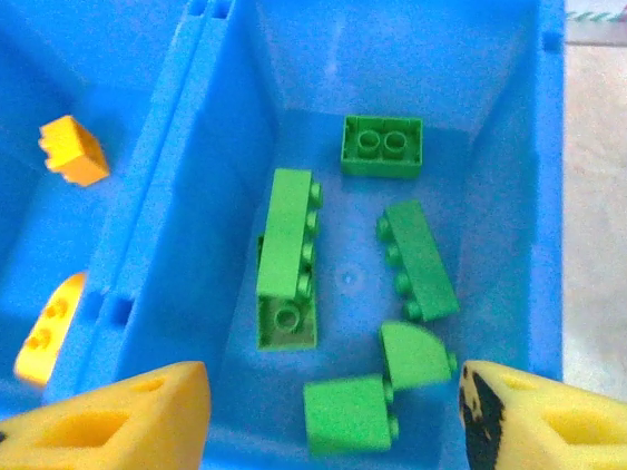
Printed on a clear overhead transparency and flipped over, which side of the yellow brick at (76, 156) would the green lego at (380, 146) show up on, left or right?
left
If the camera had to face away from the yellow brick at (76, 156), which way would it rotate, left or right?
right
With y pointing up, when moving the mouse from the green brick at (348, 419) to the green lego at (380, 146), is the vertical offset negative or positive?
positive
